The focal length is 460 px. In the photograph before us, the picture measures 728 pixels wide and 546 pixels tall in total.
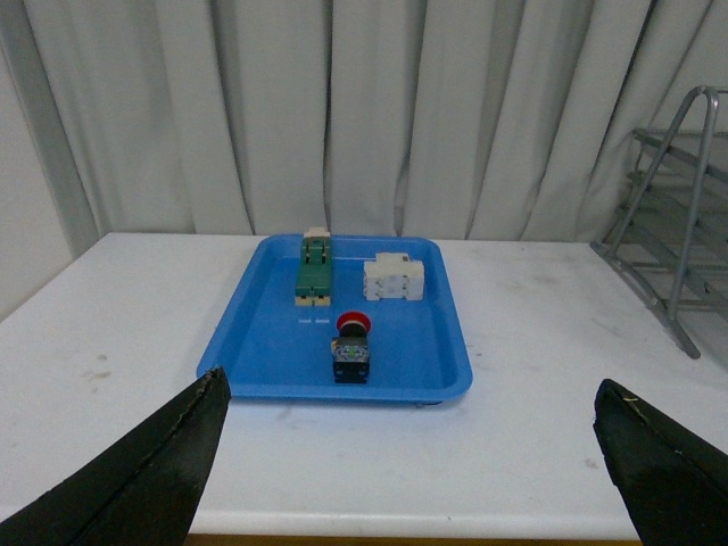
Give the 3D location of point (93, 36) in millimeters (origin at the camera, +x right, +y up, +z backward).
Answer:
(-362, 325, -603)

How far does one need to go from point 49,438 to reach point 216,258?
33.7 cm

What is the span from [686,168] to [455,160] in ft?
0.94

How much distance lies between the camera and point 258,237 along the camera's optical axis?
2.450 ft

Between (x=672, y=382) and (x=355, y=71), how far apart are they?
53.2cm

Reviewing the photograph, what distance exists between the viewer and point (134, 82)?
0.64 metres

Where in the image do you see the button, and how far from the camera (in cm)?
[349,348], 45.8 cm

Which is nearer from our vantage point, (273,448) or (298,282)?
(273,448)

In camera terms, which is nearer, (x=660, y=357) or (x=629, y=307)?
(x=660, y=357)

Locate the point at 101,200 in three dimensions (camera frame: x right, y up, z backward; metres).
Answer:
(-0.421, 0.127, -0.724)

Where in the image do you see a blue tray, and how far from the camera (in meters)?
(267, 319), 0.553 meters

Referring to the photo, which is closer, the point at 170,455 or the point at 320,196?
the point at 170,455

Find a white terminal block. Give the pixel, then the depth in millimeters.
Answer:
[394,278], 582 millimeters

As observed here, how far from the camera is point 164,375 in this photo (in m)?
0.47

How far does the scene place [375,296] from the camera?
59.2 cm

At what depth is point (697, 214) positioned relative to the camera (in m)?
0.52

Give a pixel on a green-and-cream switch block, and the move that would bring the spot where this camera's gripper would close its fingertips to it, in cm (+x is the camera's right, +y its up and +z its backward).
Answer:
(313, 273), offset (-7.5, 2.9, -49.4)

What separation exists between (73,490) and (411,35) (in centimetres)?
63.7

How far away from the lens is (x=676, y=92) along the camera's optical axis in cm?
61.7

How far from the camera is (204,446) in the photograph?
0.289 feet

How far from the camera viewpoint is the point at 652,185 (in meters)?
0.64
